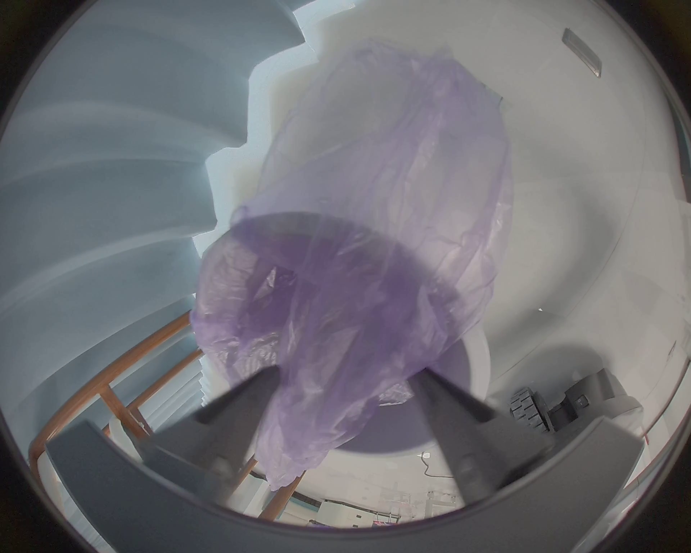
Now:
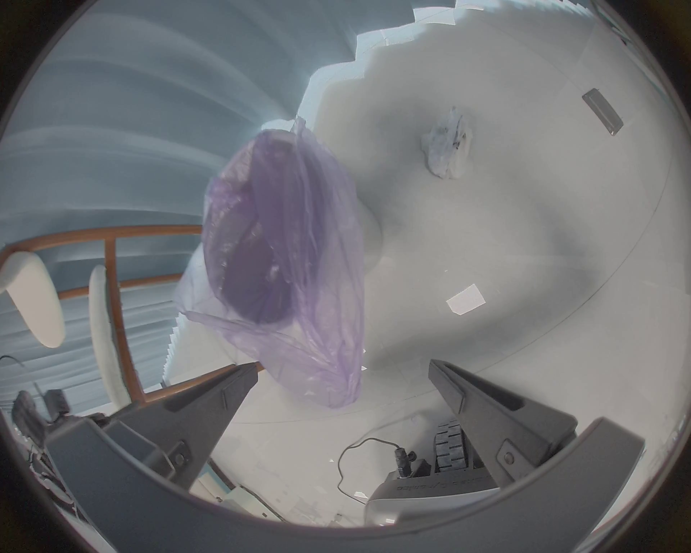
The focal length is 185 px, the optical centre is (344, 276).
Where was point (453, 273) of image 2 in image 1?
[506, 270]
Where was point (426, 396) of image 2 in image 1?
[498, 380]
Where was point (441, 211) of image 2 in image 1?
[479, 207]
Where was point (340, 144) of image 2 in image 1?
[322, 153]
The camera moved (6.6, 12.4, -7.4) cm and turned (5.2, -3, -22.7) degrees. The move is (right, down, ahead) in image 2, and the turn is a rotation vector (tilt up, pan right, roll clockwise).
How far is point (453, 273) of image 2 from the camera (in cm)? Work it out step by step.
In image 1: (506, 270)
Lens distortion: too large to triangulate
Depth by eye ≈ 30.3 cm
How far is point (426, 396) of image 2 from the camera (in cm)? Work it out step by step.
In image 1: (498, 380)
Lens distortion: too large to triangulate
Depth by eye ≈ 34.7 cm
